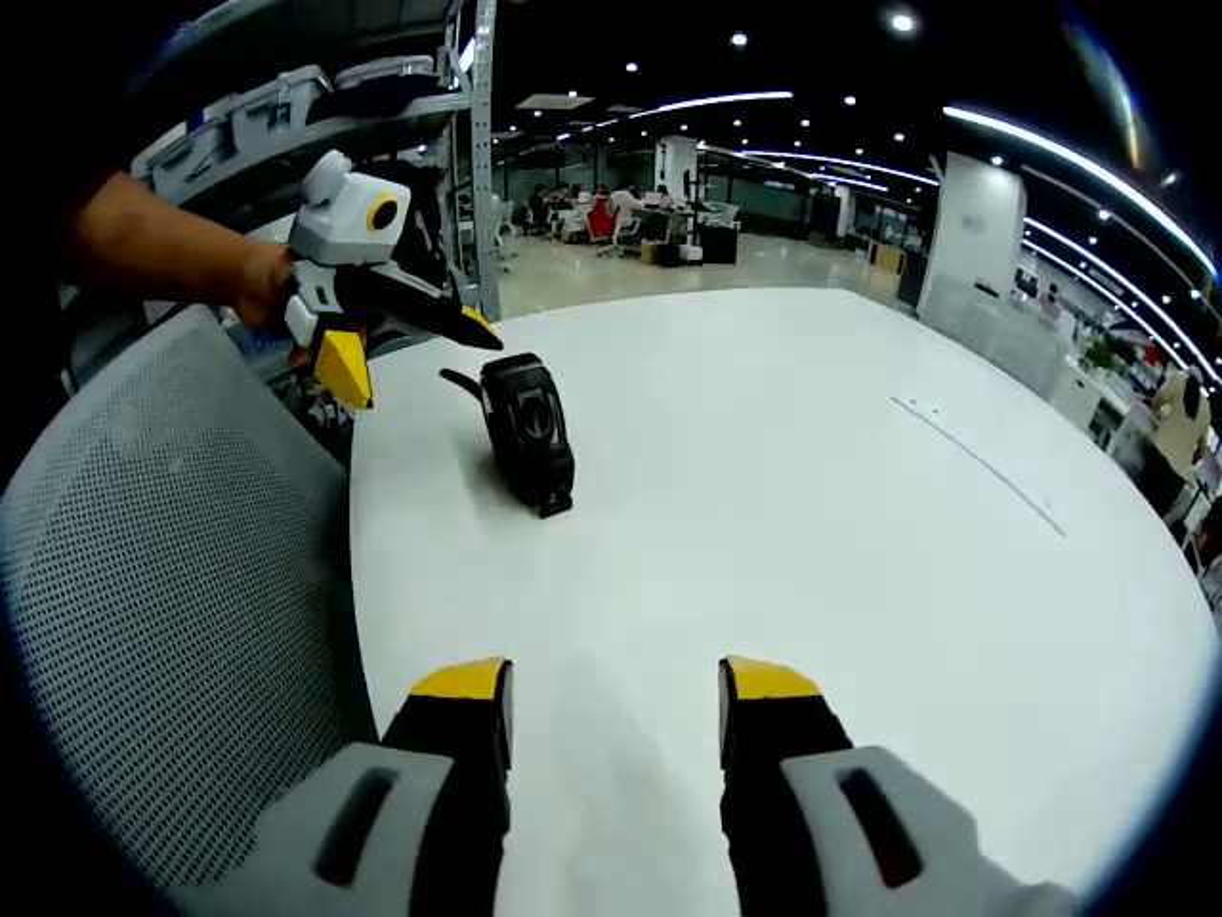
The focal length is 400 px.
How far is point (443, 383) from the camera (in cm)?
41.8
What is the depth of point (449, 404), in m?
0.38
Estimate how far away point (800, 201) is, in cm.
487.3
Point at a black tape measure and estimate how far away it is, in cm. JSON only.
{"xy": [516, 390], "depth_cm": 24.2}
